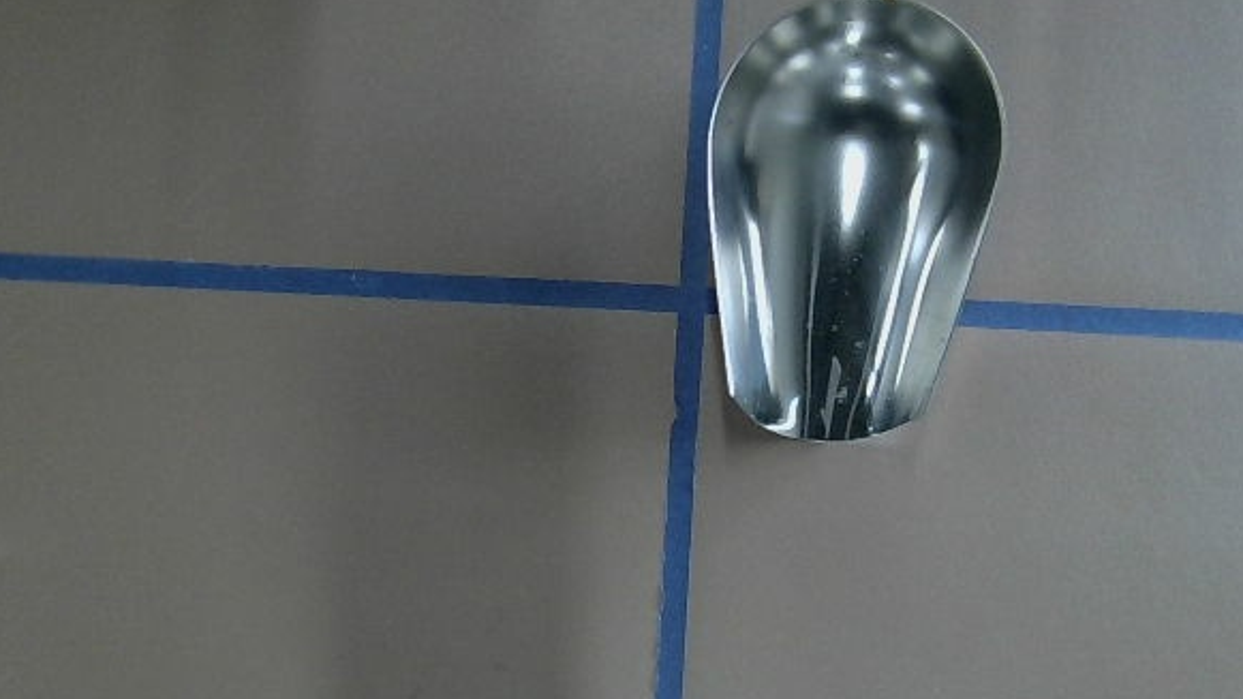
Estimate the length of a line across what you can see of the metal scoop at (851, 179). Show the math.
True size: about 9.3 cm
Opposite edges: (711, 179), (993, 179)
Size in pixels = 993 - 711 = 282 px
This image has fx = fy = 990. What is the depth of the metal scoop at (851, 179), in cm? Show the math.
Distance = focal length * true size / size in pixels = 990 * 9.3 / 282 = 32.6 cm
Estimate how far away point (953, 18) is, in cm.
36.7
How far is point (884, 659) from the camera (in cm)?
35.9
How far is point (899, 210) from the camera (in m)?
0.33
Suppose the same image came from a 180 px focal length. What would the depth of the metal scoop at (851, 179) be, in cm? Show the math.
Distance = focal length * true size / size in pixels = 180 * 9.3 / 282 = 5.9 cm
